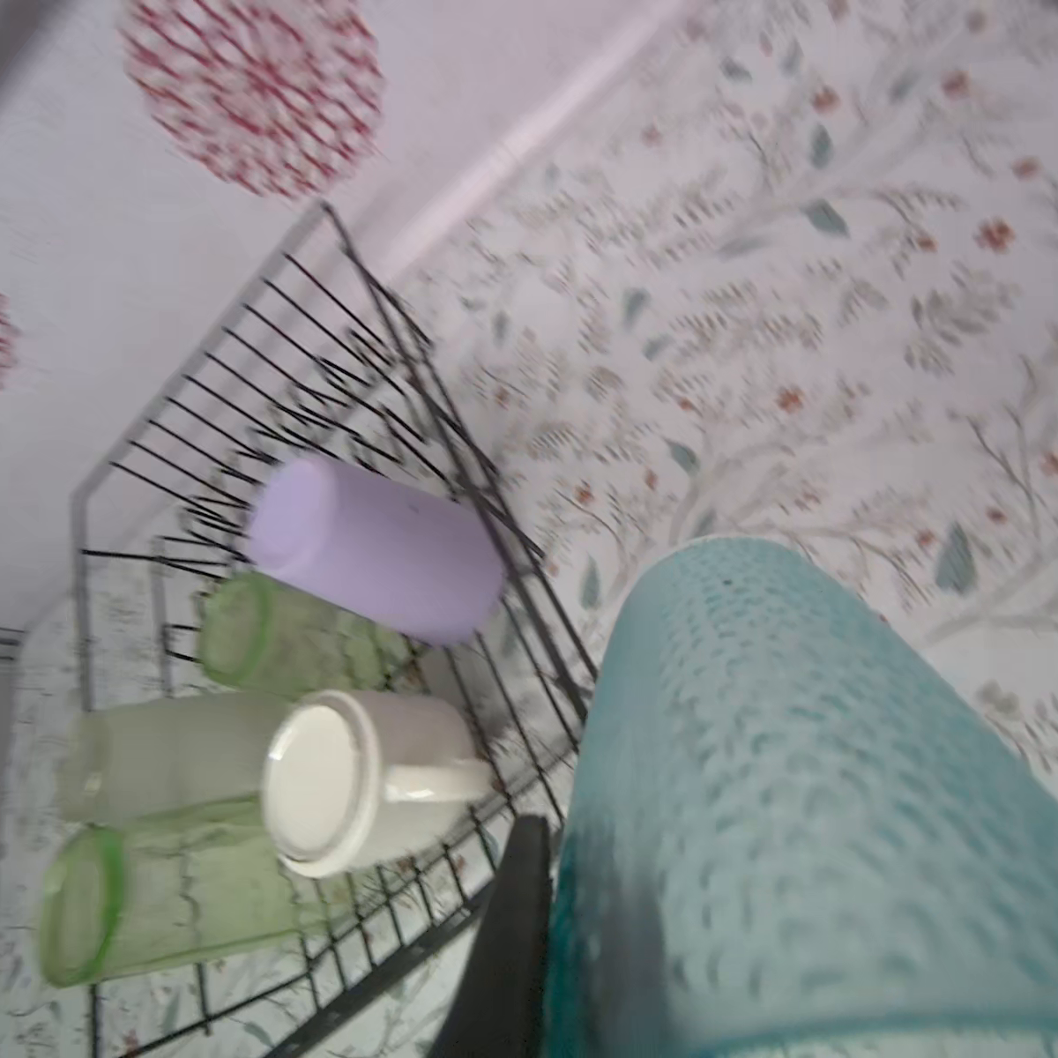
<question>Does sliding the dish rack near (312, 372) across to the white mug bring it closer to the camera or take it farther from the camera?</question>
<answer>Closer</answer>
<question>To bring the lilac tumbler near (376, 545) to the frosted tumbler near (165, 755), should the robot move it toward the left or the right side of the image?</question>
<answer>Left</answer>
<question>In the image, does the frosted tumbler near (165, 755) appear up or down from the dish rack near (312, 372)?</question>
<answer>Down</answer>
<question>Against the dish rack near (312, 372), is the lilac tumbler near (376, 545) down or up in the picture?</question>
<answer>Down</answer>
